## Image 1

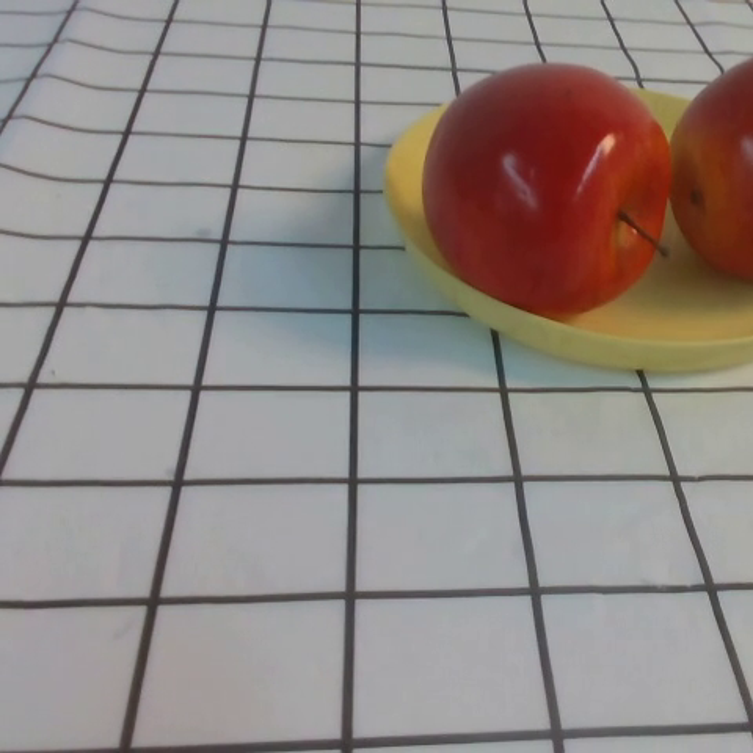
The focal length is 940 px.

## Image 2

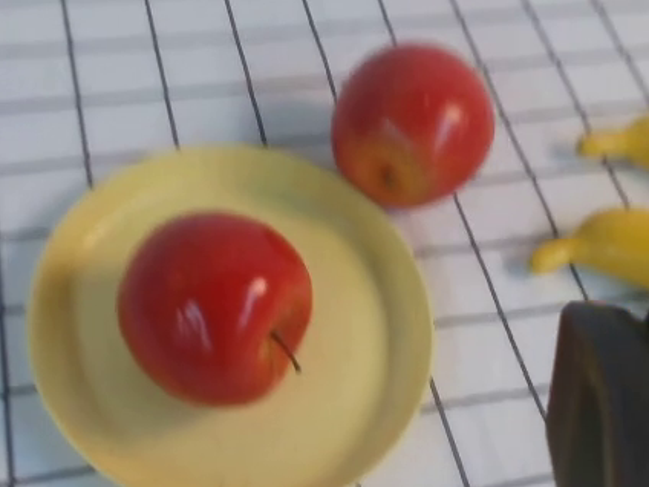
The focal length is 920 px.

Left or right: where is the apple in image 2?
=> left
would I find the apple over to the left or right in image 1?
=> right
